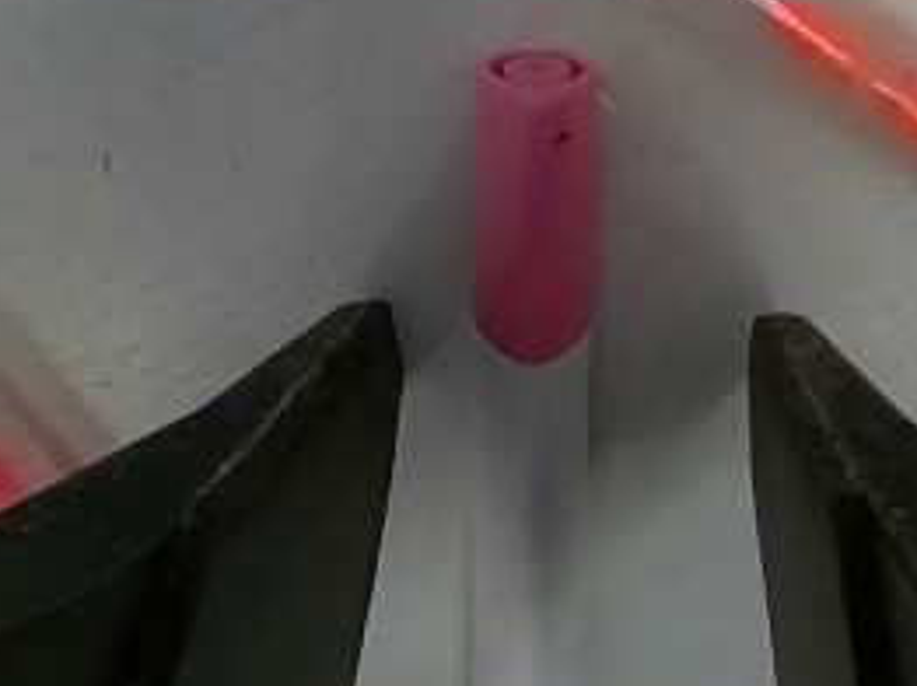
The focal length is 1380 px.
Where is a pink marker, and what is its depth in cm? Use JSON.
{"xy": [540, 155], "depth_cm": 13.5}
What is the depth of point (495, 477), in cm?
15.7
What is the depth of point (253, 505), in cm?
9.8
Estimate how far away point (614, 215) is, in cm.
14.7
